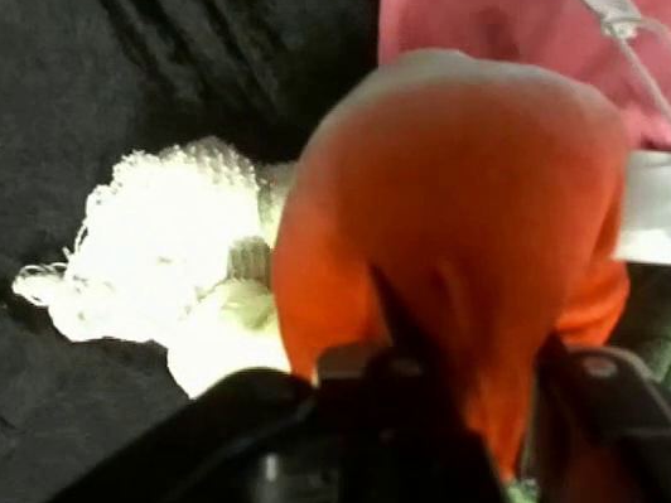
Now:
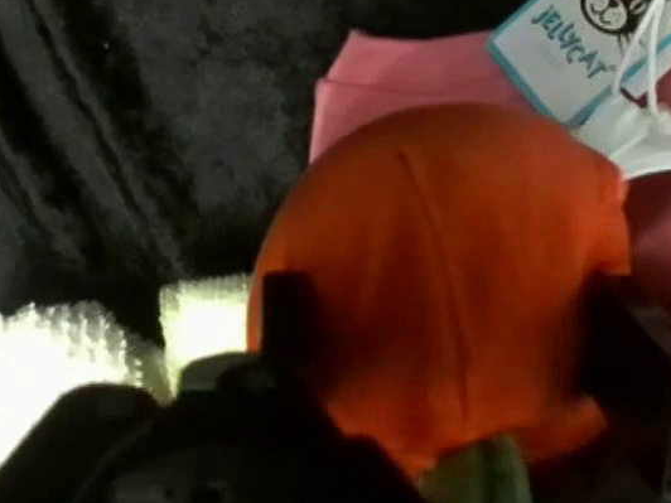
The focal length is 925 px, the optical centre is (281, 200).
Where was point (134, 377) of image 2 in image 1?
[263, 190]
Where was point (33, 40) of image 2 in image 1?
out of view
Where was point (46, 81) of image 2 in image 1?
out of view
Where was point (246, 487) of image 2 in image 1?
on the gripper
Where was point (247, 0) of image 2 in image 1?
out of view
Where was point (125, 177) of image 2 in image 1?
[230, 33]
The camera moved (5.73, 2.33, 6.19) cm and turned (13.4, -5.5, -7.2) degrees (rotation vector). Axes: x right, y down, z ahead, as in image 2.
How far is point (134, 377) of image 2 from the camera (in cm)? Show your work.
In image 1: (263, 190)
Lens distortion: small
Corrected for the turn = (263, 190) rotated by (-13.4, 5.5, 7.2) degrees = (340, 413)
Shift in x = 340 − 134 = 206 px
Pixels from centre = 340 − 281 = 59 px
Depth = (focal length × move right − pixels from centre × move ahead) ÷ shift = (925 × 5.73 − 59 × 6.19) ÷ 206 = (5300.25 − 365.21) ÷ 206 = 4935.04 ÷ 206 = 24.0 cm
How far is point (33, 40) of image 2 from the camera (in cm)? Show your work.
In image 1: out of view, so can't triangulate
Estimated depth ≈ 23.7 cm
